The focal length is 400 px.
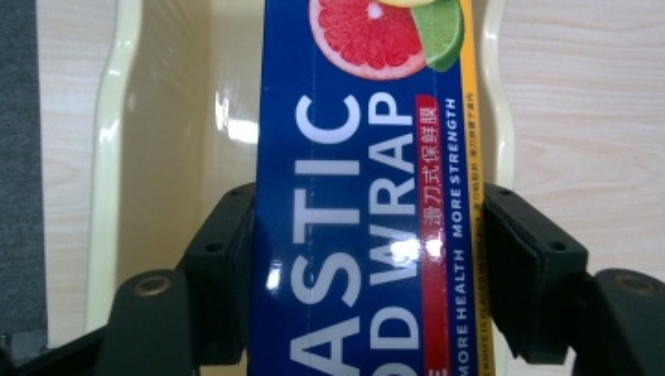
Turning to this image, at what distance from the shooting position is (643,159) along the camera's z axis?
368 mm

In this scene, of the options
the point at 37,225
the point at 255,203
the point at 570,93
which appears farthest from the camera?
the point at 37,225

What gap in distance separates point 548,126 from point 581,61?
2.60 inches

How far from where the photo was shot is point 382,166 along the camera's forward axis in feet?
0.299

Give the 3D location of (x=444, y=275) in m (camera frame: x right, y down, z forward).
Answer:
(0.024, 0.019, 0.087)

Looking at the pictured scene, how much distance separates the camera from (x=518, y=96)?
0.344 meters

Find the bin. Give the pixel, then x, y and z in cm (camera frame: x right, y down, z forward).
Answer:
(166, 129), at (-8.5, -3.0, 20.3)

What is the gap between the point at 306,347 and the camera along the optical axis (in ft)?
0.272

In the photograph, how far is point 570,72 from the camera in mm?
352

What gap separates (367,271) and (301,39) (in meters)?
0.057

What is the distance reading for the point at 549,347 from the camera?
76 millimetres

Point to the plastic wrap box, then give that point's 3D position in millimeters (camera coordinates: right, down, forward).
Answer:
[365,212], at (7, 5, 89)

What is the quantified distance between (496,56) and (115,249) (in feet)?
0.597

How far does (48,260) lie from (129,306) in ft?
0.935

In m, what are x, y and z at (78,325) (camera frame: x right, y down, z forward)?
(-0.187, 0.101, 0.289)

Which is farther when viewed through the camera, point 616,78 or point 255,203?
point 616,78

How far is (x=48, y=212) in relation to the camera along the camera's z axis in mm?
282

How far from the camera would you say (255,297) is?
0.277 ft

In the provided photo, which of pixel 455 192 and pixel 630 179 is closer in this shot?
pixel 455 192
